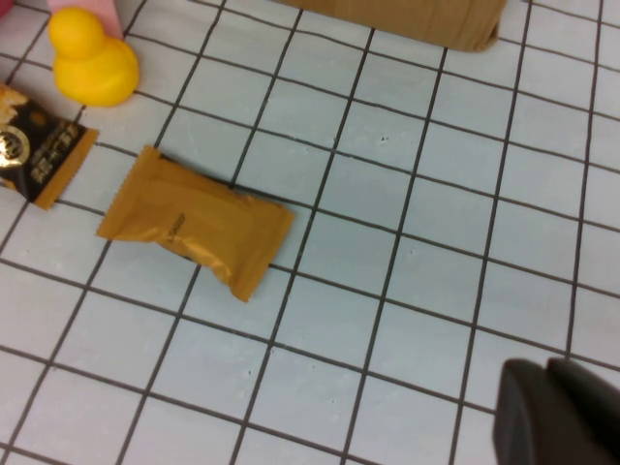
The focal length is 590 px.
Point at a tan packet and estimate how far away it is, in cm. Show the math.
Location: (195, 221)
Edge pixels: (120, 189), (271, 257)
Size in pixels = √((271 - 120)² + (257 - 189)²) = 166 px
True size ≈ 8.7 cm
Distance from the camera = focal length × true size / size in pixels = 590 × 8.7 / 166 = 30.9 cm
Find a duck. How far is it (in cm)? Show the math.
Location: (92, 58)
Edge pixels: (59, 90), (108, 36)
Size in pixels = √((108 - 59)² + (90 - 36)²) = 73 px
True size ≈ 4.1 cm
Distance from the camera = focal length × true size / size in pixels = 590 × 4.1 / 73 = 33.1 cm
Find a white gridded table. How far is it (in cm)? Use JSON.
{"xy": [417, 243], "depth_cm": 32.2}
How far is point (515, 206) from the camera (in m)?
0.336
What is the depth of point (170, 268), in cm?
30.4
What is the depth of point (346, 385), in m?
0.287
